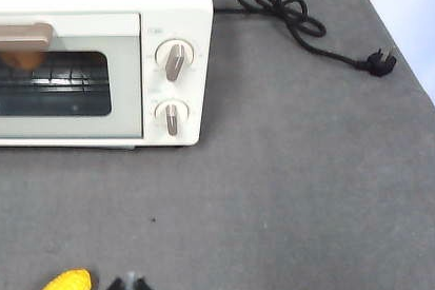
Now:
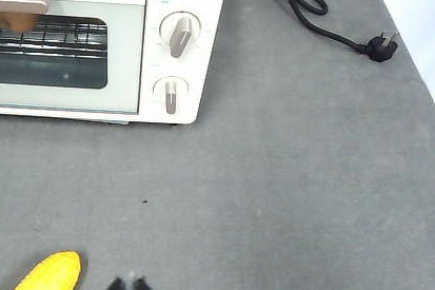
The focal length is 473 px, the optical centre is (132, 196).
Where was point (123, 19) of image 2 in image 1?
[121, 50]
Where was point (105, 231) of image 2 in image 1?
[115, 250]
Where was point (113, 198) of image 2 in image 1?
[122, 219]
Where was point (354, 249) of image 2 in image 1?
[363, 257]
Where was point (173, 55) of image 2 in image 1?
[169, 79]
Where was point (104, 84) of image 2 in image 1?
[109, 112]
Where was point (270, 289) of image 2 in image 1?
out of view
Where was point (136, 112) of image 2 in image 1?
[141, 136]
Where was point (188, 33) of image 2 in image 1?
[181, 58]
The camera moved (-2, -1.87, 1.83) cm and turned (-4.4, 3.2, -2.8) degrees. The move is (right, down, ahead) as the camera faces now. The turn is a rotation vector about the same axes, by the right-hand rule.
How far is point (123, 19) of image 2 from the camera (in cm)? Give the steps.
Match in image 1: (121, 50)
Lens distortion: small
Without the rotation = (121, 50) rotated by (4.4, -3.2, 2.8) degrees = (102, 8)
Shift in x = 102 - 123 = -21 px
Pixels from centre = 102 - 132 = -30 px
Depth = (focal length * move right - pixels from centre * move ahead) / shift = (473 * (-2) - (-30) * 1.83) / (-21) = (-946 - (-54.9)) / (-21) = -891.1 / (-21) = 42.4 cm
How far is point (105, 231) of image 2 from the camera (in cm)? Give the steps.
Match in image 1: (115, 250)
Lens distortion: small
Without the rotation = (115, 250) rotated by (4.4, -3.2, 2.8) degrees = (87, 212)
Shift in y = 212 - 231 = -19 px
Pixels from centre = 212 - 196 = 16 px
Depth = (focal length * move down - pixels from centre * move ahead) / shift = (473 * (-1.87) - 16 * 1.83) / (-19) = (-884.51 - 29.28) / (-19) = -913.79 / (-19) = 48.1 cm
